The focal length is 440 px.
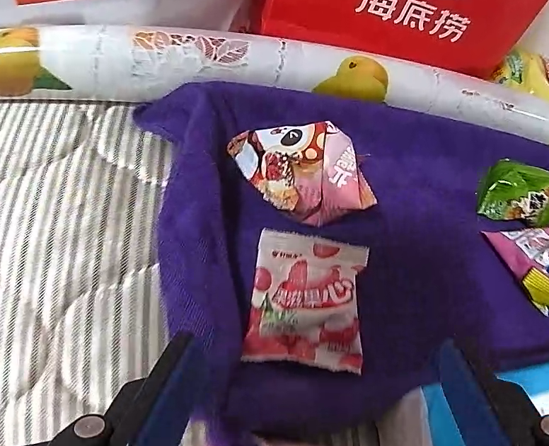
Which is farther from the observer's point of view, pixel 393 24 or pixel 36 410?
pixel 393 24

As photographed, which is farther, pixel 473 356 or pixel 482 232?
pixel 482 232

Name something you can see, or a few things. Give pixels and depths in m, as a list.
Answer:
- green packet [524,189]: 0.299 m
- rolled duck-print sheet [259,61]: 0.277 m
- purple towel [422,274]: 0.278 m

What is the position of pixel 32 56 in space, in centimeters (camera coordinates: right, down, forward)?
(-16.3, -10.8, 24.1)

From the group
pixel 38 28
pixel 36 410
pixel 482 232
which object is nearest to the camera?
pixel 36 410

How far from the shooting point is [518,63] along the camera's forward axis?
39.4 cm

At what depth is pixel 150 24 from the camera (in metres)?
0.27

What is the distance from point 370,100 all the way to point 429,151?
69mm

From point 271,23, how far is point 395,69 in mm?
104

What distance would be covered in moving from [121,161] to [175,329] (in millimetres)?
138

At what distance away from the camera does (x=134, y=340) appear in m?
0.22

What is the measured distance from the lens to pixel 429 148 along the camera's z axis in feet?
1.09

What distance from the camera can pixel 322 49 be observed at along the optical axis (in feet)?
0.94

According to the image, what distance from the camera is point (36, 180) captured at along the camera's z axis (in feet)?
0.83

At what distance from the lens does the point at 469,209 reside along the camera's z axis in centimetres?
32.3

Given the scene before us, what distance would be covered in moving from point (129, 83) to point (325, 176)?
0.15 meters

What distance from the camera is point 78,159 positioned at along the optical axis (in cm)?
26.9

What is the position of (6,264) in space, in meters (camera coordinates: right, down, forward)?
(-0.158, 0.023, 0.220)
